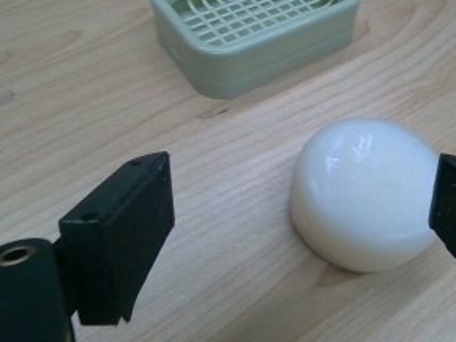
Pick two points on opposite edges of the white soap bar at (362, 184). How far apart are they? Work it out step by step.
True size ≈ 6.6 cm
Endpoints: (359, 271), (365, 119)
Apparent size = sqrt((365 - 359)^2 + (271 - 119)^2) = 152 px
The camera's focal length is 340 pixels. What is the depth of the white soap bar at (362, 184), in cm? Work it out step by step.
Distance = focal length * true size / apparent size = 340 * 6.6 / 152 = 14.8 cm
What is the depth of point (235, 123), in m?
0.196
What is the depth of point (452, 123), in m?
0.205
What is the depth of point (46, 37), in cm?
22.7
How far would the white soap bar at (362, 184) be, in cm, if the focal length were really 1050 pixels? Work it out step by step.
Distance = focal length * true size / apparent size = 1050 * 6.6 / 152 = 45.6 cm
